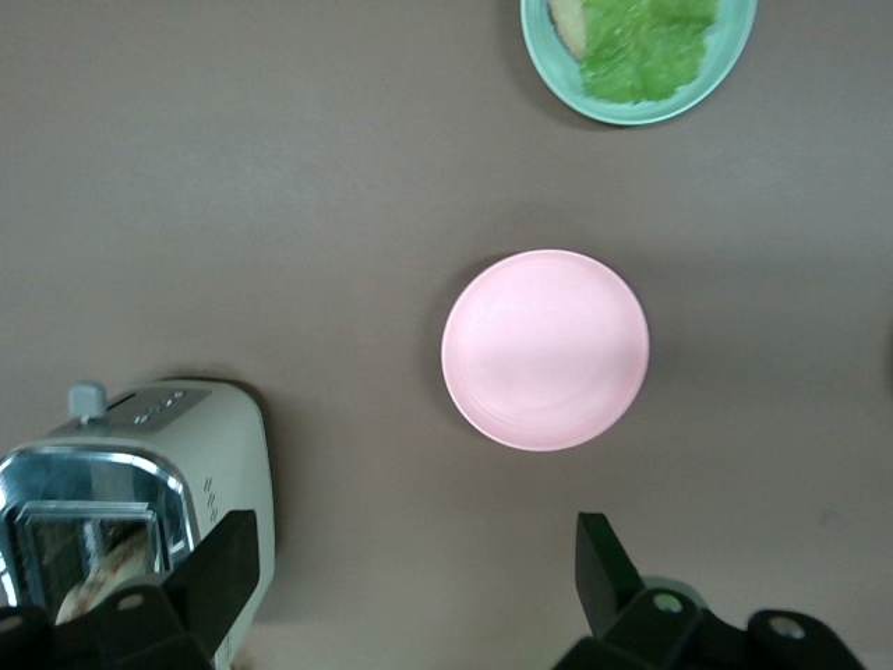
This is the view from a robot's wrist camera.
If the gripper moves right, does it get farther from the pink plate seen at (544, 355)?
No.
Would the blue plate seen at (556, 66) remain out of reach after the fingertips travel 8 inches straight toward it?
Yes.
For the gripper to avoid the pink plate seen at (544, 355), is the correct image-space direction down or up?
Down.
